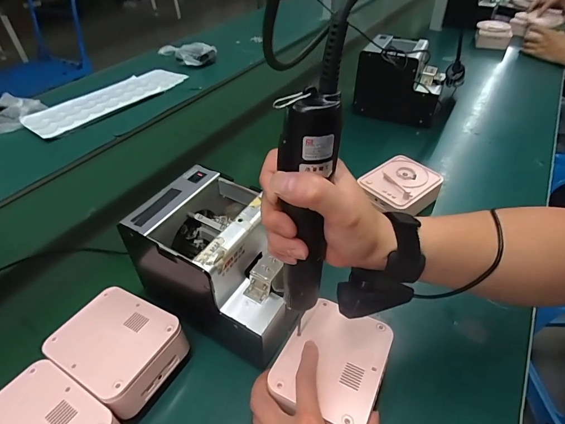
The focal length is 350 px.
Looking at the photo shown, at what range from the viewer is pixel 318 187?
225 millimetres

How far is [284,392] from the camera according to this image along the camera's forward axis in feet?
1.066

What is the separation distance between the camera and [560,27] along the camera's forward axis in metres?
1.085

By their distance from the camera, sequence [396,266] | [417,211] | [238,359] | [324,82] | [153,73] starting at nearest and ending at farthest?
[324,82] → [396,266] → [238,359] → [417,211] → [153,73]

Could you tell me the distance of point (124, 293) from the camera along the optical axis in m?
0.420

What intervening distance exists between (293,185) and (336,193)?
30 millimetres

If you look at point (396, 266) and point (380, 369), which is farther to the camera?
point (380, 369)

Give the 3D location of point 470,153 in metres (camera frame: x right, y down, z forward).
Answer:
(0.391, -0.123, 0.726)

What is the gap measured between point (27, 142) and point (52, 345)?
24.24 inches

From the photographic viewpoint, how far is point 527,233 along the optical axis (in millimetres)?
313

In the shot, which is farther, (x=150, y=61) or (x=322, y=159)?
(x=150, y=61)

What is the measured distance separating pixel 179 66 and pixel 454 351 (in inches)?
42.98

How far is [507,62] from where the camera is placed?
106.9cm

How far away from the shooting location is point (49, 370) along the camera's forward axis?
0.351 meters

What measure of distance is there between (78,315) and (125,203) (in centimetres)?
26.4

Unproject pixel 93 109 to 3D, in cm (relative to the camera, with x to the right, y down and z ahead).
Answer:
(-48.1, -26.1, 89.1)

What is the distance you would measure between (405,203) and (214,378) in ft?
1.202

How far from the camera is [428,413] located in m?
0.386

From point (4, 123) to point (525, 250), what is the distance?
1.072m

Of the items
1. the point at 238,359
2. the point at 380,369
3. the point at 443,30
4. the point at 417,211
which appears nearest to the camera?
the point at 380,369

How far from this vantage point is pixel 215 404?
37.6cm

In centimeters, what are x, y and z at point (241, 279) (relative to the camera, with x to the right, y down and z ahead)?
(-4.7, 7.6, 39.3)

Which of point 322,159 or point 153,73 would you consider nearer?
point 322,159
